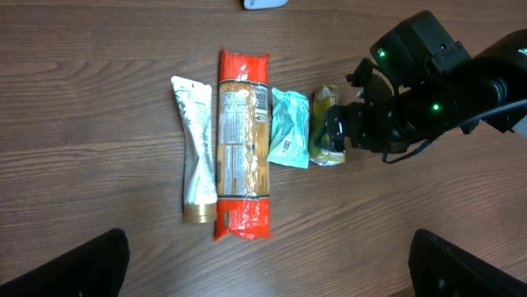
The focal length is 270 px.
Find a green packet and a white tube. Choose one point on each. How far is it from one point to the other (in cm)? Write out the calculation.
Green packet: at (290, 130), depth: about 44.1 cm
White tube: at (193, 91), depth: about 40.2 cm
Gap across the image: about 16.0 cm
Depth gap = 44.1 - 40.2 = 3.9 cm
Straight-line distance = sqrt(gap across the image^2 + depth gap^2) = sqrt(16.0^2 + 3.9^2) = 16.5 cm
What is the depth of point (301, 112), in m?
0.451
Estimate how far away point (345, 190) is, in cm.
49.8
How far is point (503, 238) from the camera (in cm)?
60.2
